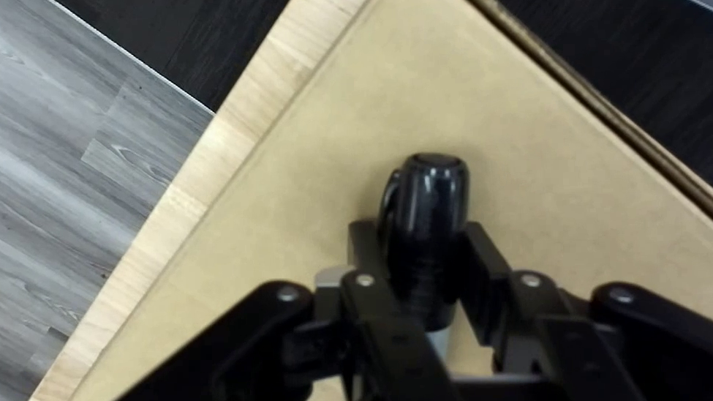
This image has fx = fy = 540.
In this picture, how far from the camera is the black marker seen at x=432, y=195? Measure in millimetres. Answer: Approximately 152 millimetres.
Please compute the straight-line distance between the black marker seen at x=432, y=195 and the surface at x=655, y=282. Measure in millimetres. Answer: Approximately 85 millimetres.
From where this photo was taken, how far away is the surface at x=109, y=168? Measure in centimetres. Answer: Approximately 118.0 centimetres.
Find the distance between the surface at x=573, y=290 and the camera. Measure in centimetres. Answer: Approximately 18.1 centimetres.
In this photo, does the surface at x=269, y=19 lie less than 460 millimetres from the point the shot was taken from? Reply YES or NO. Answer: NO.
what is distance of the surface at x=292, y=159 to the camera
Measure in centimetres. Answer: Approximately 16.4 centimetres.
